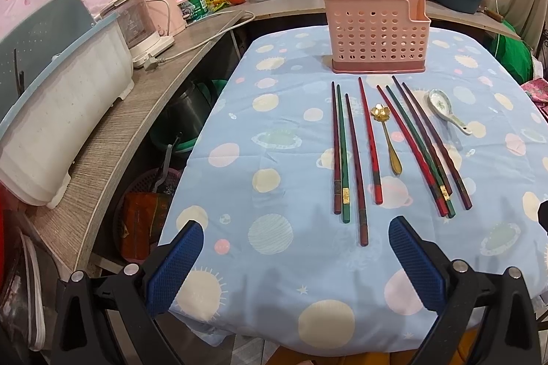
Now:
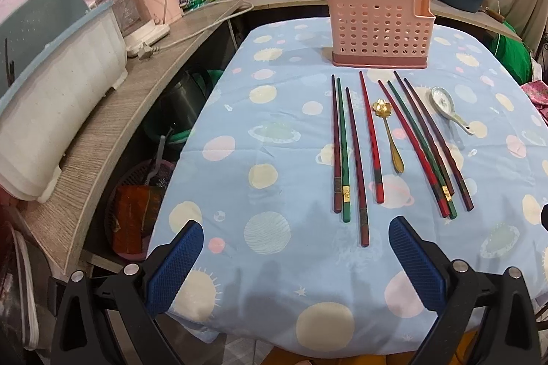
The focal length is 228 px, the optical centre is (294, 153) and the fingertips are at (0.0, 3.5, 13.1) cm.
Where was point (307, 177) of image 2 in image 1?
[308, 180]
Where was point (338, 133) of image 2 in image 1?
[338, 138]
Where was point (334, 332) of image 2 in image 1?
[336, 329]
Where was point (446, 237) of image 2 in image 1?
[445, 236]
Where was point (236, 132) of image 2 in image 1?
[240, 139]
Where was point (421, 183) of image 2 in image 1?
[419, 184]
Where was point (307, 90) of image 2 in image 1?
[308, 97]
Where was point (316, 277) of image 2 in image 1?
[318, 276]
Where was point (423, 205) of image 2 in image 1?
[421, 205]
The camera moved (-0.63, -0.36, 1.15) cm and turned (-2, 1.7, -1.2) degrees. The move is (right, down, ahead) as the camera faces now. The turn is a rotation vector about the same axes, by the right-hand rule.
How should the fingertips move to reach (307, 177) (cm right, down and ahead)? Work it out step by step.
In image 1: (308, 180)
Lens distortion: small
Corrected for the turn = (308, 180) rotated by (2, -1.7, 1.2) degrees = (301, 172)
Shift in x = 301 − 307 = -6 px, too small to triangulate
Depth by eye ≈ 25.5 cm
Right of the camera = (x − centre x) × depth / focal length = (307 − 294) × 25.5 / 228 = 1.5 cm
Down from the camera = (y − centre y) × depth / focal length = (177 − 153) × 25.5 / 228 = 2.7 cm
From the fingertips = (right, down, depth) − fingertips = (1.5, 2.7, 25.5) − (0.0, 3.5, 13.1) = (1.5, -0.8, 12.4) cm
Between the fingers? no
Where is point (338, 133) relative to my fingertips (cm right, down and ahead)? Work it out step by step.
In image 1: (338, 138)
Lens distortion: small
Corrected for the turn = (338, 138) rotated by (2, -1.7, 1.2) degrees = (332, 131)
Shift in x = 332 − 338 = -6 px, too small to triangulate
Depth by eye ≈ 28.7 cm
Right of the camera ≈ 5.7 cm
Down from the camera ≈ -2.5 cm
From the fingertips = (right, down, depth) − fingertips = (5.7, -2.5, 28.7) − (0.0, 3.5, 13.1) = (5.7, -6.0, 15.6) cm
Between the fingers? no
